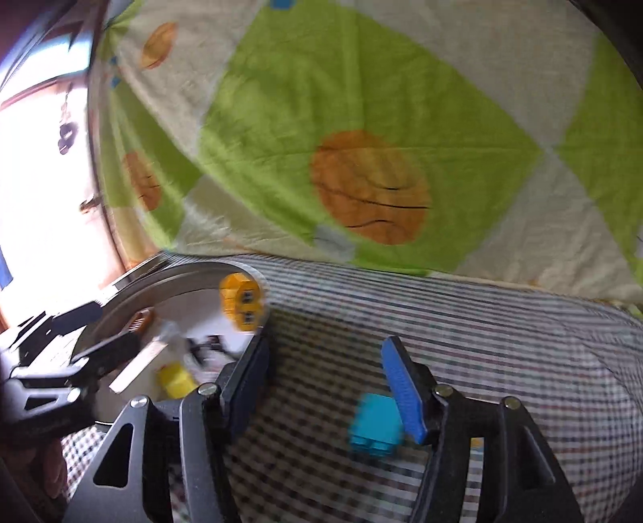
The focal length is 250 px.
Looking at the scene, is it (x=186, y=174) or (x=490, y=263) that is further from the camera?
(x=186, y=174)

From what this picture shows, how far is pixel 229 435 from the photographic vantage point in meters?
0.061

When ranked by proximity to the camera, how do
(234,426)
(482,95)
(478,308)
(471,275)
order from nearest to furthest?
1. (234,426)
2. (482,95)
3. (478,308)
4. (471,275)

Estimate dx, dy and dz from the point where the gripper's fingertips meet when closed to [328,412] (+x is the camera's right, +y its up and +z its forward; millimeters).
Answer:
(2, -80, 61)

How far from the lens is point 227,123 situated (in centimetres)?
30.5

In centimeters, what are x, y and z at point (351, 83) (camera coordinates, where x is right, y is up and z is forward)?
(3.2, 23.1, 22.7)

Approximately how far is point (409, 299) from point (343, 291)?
0.093 m

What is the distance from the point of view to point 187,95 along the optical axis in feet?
0.953

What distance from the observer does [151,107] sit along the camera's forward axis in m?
0.328

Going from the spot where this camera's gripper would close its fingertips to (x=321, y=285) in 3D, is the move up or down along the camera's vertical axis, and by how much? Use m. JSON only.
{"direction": "up", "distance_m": 0.025}

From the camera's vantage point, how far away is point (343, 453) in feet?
0.512

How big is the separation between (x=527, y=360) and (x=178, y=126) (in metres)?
0.633

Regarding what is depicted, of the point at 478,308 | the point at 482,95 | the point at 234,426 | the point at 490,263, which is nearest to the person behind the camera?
the point at 234,426

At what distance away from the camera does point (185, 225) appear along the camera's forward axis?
47.4cm

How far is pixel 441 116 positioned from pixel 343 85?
0.399 feet

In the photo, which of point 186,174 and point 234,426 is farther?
point 186,174

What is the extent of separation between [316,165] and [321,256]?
15.9 centimetres

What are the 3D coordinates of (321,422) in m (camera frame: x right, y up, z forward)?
(-0.003, -0.123, 0.183)

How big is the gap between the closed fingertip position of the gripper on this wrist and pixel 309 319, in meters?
0.175

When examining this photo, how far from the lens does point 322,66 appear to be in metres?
0.223

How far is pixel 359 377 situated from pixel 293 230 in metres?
0.263

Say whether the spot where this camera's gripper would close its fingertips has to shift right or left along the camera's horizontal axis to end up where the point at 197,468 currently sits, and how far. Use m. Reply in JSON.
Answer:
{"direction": "left", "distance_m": 0.032}

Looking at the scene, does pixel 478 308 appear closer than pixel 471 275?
Yes

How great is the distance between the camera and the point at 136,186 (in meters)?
0.438

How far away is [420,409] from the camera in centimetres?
6.9

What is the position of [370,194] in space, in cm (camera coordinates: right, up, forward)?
(6.0, 10.6, 30.4)

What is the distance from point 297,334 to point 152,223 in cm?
47.2
